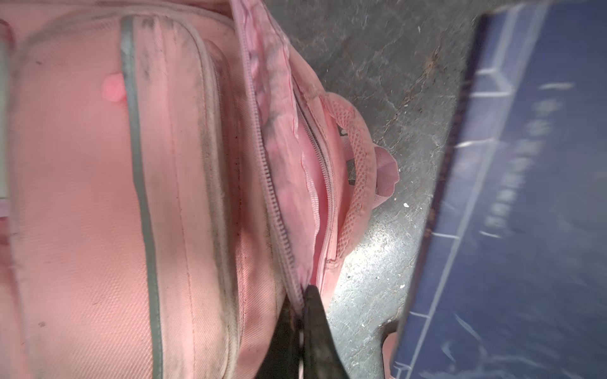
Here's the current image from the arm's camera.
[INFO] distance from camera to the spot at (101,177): 10.4 centimetres
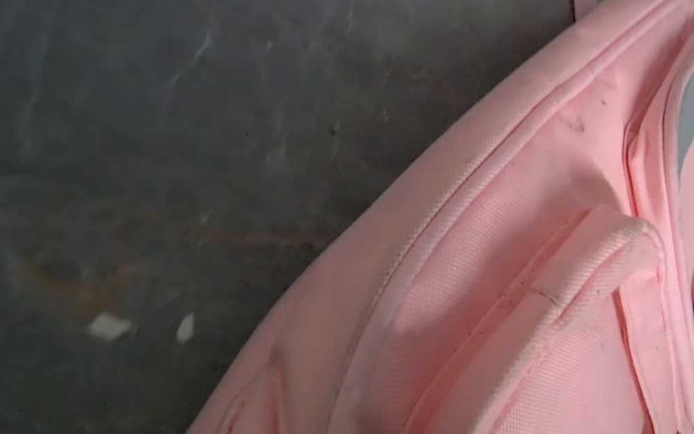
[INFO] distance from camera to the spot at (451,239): 10.5 centimetres
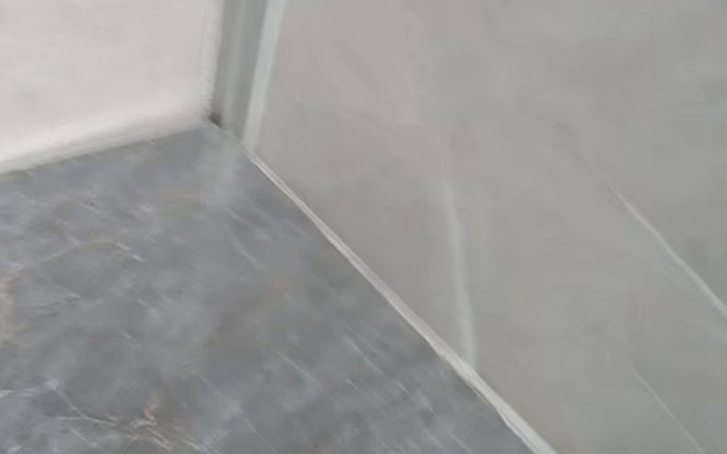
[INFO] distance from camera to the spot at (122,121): 44.9 centimetres
